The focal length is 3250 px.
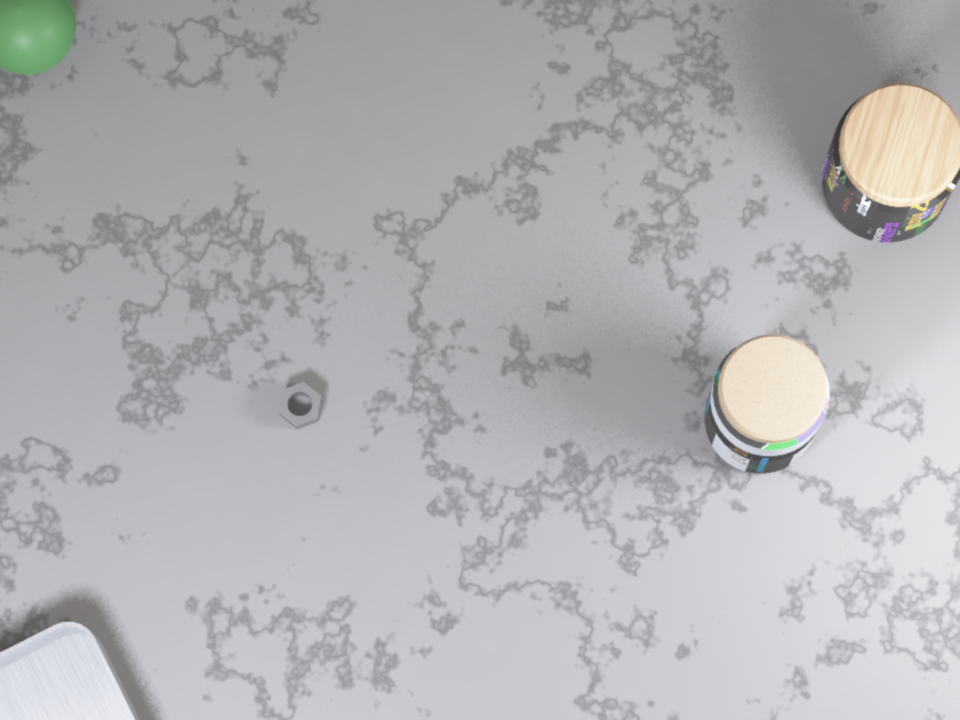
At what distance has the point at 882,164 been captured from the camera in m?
2.052

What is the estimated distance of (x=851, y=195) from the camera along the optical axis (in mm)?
2071

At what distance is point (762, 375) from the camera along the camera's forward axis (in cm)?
201.2

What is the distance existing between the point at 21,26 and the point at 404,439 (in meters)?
0.366

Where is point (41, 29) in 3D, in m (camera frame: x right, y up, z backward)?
(-0.286, 0.215, -2.119)

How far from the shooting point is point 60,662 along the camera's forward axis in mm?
2095

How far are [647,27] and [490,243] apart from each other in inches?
7.16

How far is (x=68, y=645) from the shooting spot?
82.55 inches

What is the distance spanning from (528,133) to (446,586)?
0.308m

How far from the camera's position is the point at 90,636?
2058mm

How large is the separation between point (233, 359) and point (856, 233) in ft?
1.370

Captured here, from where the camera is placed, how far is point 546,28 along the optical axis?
7.148ft

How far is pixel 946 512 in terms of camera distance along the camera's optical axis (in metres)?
2.111

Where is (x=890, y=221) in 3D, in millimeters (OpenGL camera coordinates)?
(263, 89, -2085)
